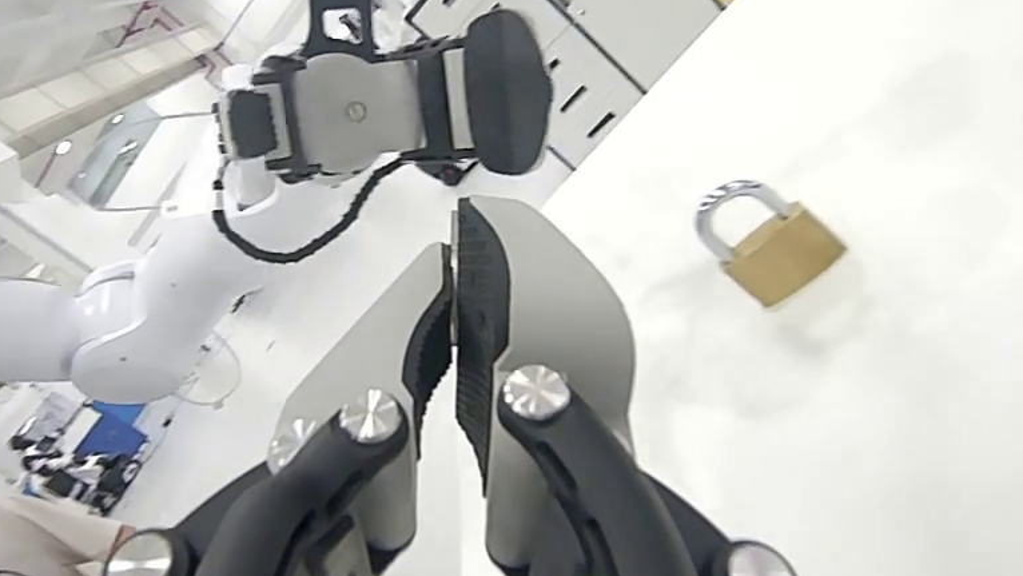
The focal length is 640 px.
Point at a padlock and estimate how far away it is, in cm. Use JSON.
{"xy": [791, 246], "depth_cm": 28.2}
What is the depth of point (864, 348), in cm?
24.5
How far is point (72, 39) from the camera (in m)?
5.81
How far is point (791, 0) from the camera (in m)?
0.46
